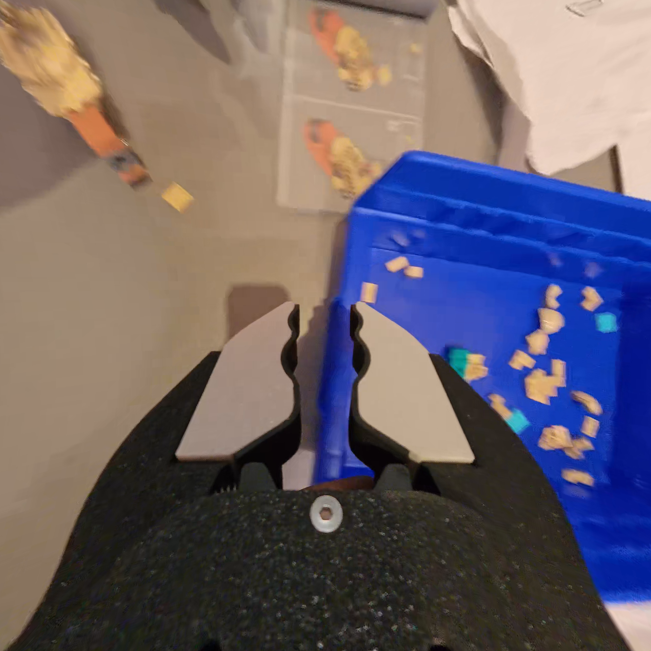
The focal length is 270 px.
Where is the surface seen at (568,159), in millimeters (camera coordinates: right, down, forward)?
(217, -148, 243)

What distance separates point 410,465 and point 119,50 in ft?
1.131

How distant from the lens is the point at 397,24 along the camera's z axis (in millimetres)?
242

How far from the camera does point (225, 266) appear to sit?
22.0 cm

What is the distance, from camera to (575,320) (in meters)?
0.255

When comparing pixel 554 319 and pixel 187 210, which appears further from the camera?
pixel 554 319

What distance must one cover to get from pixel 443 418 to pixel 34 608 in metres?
0.317

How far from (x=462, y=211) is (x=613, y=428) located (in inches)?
10.22

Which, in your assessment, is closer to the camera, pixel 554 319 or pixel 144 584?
pixel 144 584

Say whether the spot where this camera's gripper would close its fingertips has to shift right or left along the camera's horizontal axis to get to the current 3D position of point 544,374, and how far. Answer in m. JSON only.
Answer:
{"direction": "right", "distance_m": 0.199}

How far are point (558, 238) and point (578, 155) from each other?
0.404 feet

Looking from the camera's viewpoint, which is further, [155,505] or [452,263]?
[452,263]

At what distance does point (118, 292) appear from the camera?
0.209 meters

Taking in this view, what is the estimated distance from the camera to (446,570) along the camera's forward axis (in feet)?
0.142

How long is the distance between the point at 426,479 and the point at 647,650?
1.139 feet

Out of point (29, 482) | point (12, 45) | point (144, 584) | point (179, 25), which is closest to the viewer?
point (144, 584)

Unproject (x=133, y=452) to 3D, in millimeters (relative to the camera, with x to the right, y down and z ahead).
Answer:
(-44, 29, 63)

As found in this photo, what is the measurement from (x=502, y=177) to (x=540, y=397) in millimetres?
203

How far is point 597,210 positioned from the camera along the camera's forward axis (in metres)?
0.155

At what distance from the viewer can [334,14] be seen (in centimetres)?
23.5

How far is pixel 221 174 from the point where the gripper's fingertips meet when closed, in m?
0.162

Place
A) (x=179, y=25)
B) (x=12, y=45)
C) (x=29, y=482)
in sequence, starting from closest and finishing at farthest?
1. (x=12, y=45)
2. (x=29, y=482)
3. (x=179, y=25)

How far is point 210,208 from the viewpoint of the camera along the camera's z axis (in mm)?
220

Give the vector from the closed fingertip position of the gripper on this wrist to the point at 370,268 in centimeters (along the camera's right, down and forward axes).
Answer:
(3.9, -3.9, 8.8)

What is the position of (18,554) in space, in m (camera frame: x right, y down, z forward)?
(-0.216, 0.162, 0.192)

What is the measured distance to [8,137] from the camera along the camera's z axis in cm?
20.3

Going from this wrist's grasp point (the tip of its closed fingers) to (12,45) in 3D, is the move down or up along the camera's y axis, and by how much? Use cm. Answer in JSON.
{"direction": "up", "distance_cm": 15.5}
